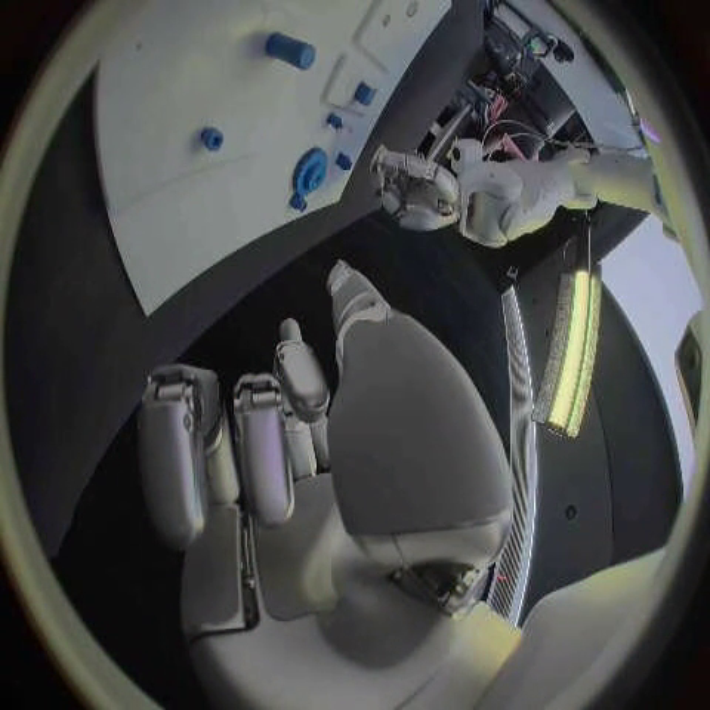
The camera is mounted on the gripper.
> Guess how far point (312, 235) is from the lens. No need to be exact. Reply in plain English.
From the lens, point (312, 235) is about 43cm away.
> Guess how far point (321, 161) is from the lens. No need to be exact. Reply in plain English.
From the lens, point (321, 161) is about 23cm away.
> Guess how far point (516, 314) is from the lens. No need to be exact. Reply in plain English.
From the lens, point (516, 314) is about 175cm away.
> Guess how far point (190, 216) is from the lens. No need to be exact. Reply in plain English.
From the lens, point (190, 216) is about 13cm away.
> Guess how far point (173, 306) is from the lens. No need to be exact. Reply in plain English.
From the lens, point (173, 306) is about 19cm away.
